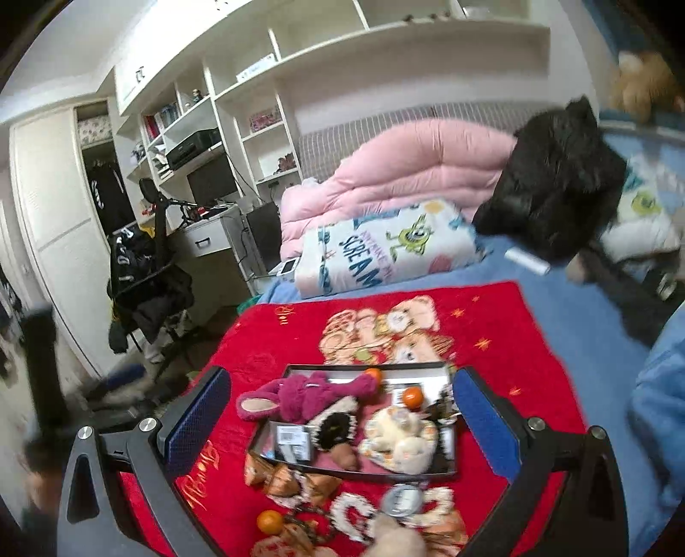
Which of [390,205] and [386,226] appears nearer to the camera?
[386,226]

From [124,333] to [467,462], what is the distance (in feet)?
5.074

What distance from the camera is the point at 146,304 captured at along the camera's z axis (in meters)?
1.081

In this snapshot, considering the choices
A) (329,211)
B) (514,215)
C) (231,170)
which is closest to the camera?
(514,215)

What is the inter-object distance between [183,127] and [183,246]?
0.899 m

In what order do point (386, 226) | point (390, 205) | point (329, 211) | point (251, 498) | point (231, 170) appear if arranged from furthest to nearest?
point (231, 170), point (329, 211), point (390, 205), point (386, 226), point (251, 498)

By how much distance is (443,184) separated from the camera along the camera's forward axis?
0.977m

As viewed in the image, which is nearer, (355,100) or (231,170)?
(355,100)

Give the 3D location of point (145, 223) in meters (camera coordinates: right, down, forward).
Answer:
(-1.762, -0.602, 1.840)

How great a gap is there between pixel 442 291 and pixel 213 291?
1619 millimetres

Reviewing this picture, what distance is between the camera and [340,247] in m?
0.889

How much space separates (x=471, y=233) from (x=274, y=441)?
0.774m

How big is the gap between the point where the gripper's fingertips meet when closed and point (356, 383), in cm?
31.4

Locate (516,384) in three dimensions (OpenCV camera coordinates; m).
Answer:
(0.300, 0.162, 0.359)

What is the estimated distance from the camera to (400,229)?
887mm

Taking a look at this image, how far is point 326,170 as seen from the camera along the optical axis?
49.42 inches

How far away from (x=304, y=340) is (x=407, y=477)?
429 mm

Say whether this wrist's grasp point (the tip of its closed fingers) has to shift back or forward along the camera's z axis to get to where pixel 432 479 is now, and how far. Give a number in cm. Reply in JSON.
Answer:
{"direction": "forward", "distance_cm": 13.7}

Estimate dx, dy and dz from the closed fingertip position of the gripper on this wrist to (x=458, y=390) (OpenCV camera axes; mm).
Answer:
(50, 8, -27)

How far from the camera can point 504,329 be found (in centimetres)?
47.8

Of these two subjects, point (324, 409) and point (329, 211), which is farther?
point (329, 211)

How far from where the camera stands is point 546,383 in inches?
12.77

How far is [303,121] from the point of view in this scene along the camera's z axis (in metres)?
1.313

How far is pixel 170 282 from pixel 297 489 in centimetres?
128.0

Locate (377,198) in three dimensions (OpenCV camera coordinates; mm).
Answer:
(159, -406, 1102)

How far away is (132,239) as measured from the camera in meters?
1.030

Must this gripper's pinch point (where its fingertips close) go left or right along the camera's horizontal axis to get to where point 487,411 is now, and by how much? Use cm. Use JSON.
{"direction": "right", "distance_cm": 5.0}
